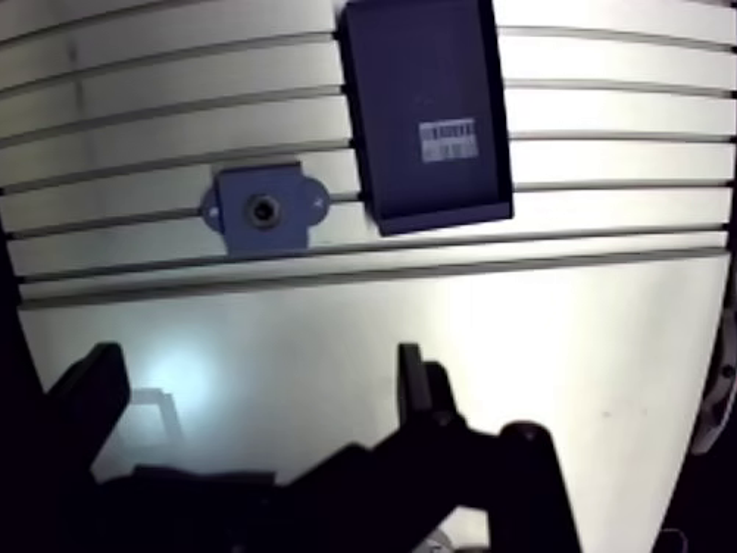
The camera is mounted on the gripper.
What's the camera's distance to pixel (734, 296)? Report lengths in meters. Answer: 0.559 m or so.
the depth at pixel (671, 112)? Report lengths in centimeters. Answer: That's 49.6 cm.
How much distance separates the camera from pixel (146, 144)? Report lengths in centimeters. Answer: Somewhere near 48.8 cm.
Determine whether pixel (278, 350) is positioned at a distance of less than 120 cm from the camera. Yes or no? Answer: Yes.
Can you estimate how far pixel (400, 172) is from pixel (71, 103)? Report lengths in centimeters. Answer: Straight line: 32.3 cm.
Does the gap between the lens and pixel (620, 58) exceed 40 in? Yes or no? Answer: No.
